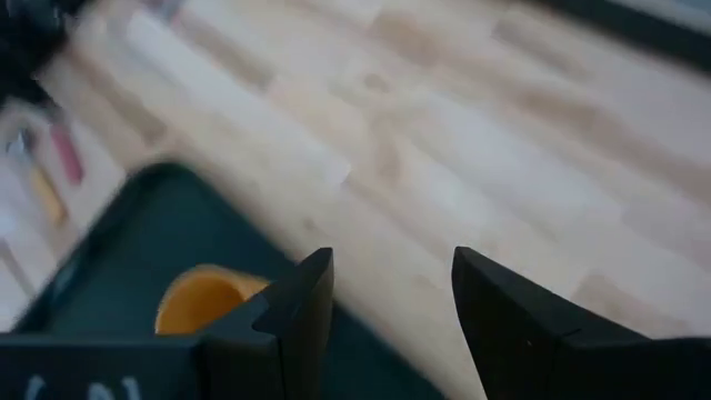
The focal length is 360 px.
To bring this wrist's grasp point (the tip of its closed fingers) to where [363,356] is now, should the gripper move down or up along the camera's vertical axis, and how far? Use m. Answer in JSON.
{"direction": "down", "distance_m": 0.111}

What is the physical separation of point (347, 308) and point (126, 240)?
27.7 centimetres

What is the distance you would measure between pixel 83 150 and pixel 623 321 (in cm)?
61.5

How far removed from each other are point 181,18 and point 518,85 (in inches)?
17.20

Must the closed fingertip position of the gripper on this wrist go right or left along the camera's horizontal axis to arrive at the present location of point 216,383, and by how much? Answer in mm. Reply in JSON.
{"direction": "left", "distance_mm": 26}

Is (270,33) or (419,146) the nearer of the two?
(419,146)

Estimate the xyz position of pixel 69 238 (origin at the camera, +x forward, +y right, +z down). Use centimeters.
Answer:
(43.7, -35.6, 4.2)

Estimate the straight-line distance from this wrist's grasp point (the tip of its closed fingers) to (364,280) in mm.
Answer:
223

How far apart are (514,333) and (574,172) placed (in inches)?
10.93

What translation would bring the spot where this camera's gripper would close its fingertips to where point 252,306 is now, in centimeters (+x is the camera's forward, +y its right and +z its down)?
(-3.9, -3.1, 0.1)

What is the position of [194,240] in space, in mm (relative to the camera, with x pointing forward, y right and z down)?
(384, -176, 39)

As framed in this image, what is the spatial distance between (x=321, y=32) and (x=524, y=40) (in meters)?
0.22

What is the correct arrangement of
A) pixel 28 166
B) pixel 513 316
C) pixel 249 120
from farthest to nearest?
1. pixel 28 166
2. pixel 249 120
3. pixel 513 316

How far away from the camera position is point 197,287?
279mm

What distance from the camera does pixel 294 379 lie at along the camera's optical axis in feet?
0.22

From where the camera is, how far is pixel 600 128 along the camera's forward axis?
0.30m

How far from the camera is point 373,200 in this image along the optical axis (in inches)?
13.49

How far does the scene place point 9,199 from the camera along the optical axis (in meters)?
0.48

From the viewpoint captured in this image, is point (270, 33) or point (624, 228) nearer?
point (624, 228)

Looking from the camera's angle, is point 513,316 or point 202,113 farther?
point 202,113

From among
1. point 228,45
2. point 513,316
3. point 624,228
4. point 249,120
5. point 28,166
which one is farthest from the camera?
point 28,166

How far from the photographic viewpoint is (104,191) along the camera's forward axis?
44.0 cm

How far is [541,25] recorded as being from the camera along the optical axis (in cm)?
33.9

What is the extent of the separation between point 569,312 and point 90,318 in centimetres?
48.5

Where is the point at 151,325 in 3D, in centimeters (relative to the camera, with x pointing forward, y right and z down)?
(37.3, -21.7, 12.6)

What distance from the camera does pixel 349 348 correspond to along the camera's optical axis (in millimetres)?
313

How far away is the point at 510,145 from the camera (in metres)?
0.32
